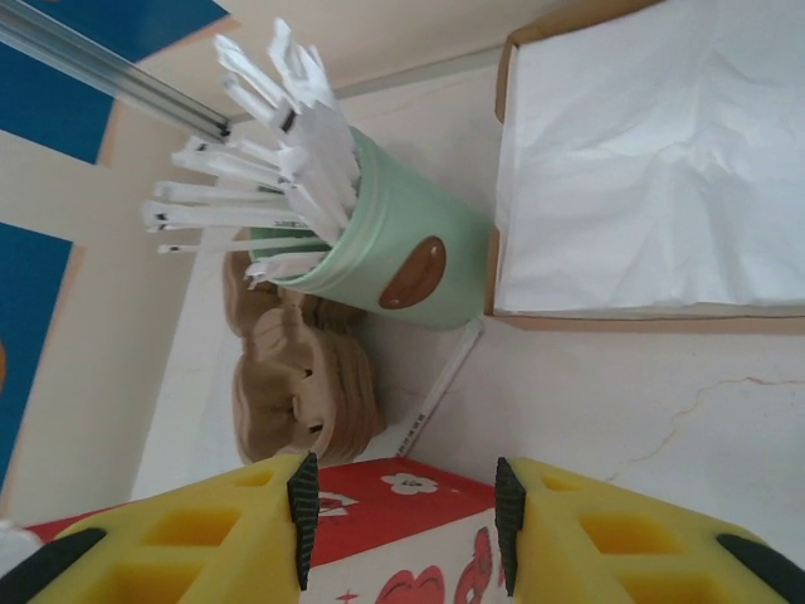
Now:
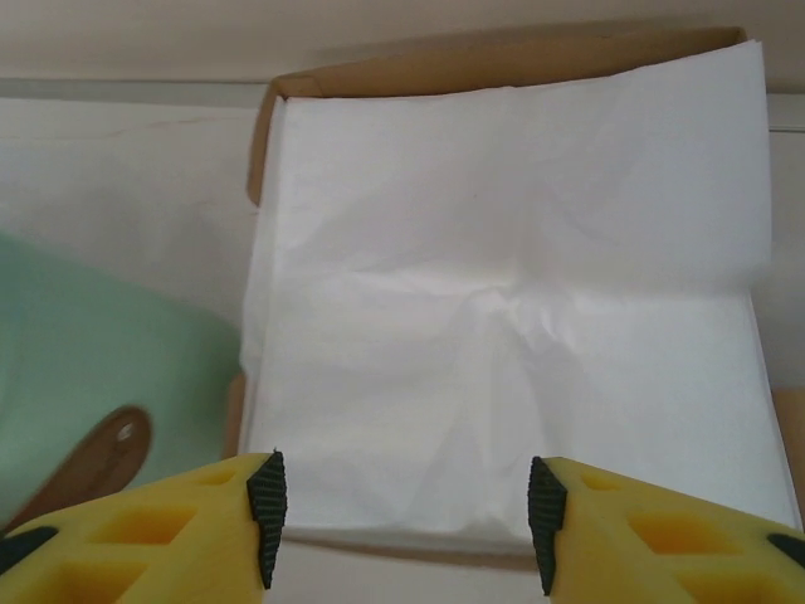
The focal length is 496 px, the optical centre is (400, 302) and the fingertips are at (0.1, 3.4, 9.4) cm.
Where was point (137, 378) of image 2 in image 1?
[437, 226]
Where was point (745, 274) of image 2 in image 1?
out of view
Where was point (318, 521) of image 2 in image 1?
[548, 307]
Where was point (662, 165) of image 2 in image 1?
out of view
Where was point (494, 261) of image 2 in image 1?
[677, 123]
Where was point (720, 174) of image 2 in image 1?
out of view
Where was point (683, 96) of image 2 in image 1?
out of view
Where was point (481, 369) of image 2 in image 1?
[666, 201]
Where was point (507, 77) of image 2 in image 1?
out of view
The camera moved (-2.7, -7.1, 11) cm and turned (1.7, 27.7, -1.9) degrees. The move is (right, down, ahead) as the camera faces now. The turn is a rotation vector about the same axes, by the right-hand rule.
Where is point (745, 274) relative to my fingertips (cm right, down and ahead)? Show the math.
Match in image 1: out of view, so can't triangulate
Depth by eye ≈ 17.7 cm
Right of the camera ≈ 12.5 cm
Down from the camera ≈ -1.0 cm
From the fingertips = (right, down, depth) - fingertips = (12.5, -1.0, 17.7) - (0.1, 3.4, 9.4) = (12.4, -4.4, 8.3) cm
If I closed now, would that point be between the fingertips? no
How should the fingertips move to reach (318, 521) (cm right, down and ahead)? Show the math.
Match in image 1: (548, 307)
Lens distortion: small
Corrected for the turn = (548, 307) rotated by (-1.7, -27.7, 1.9) degrees = (302, 323)
Shift in y = 323 - 521 = -198 px
Pixels from centre = 323 - 302 = 21 px
Depth = (focal length · move down - pixels from centre · move ahead) / shift = (496 · (-7.1) - 21 · 11) / (-198) = (-3521.6 - 231) / (-198) = -3752.6 / (-198) = 19.0 cm
Right of the camera = (x - centre x) · depth / focal length = (318 - 400) · 19.0 / 496 = -3.1 cm
Down from the camera = (y - centre y) · depth / focal length = (521 - 302) · 19.0 / 496 = 8.4 cm
From the fingertips = (right, down, depth) - fingertips = (-3.1, 8.4, 19.0) - (0.1, 3.4, 9.4) = (-3.2, 5.0, 9.6) cm
If I closed now, would that point be between the fingertips? no
